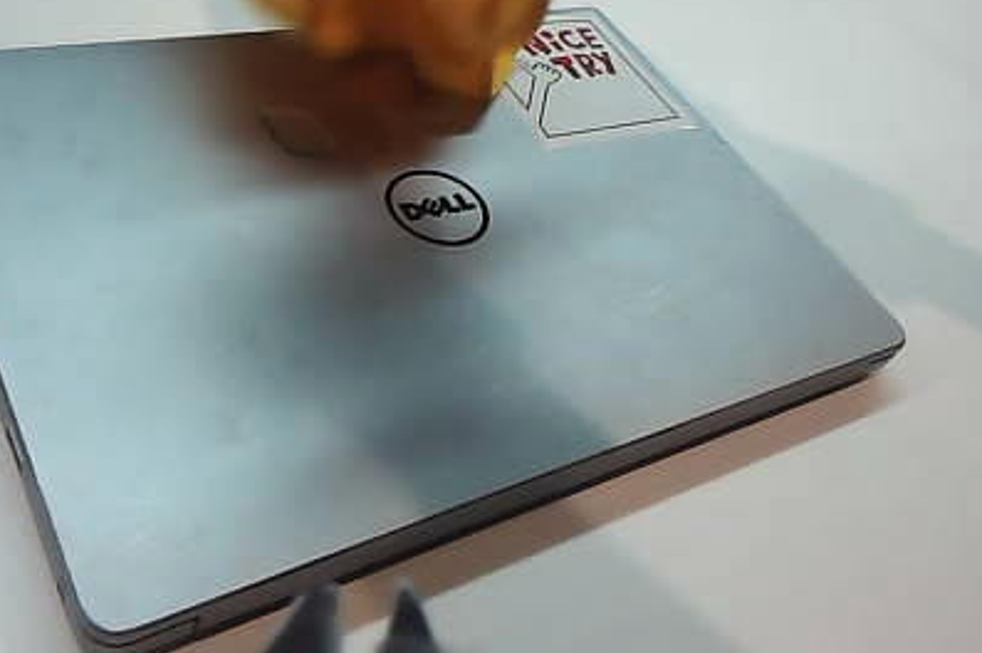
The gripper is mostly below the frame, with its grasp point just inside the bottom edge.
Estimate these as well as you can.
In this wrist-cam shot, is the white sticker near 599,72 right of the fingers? yes
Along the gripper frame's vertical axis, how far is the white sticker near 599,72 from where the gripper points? 0.131 m down
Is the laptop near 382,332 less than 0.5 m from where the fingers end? yes
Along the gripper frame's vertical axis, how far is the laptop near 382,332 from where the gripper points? 0.142 m down
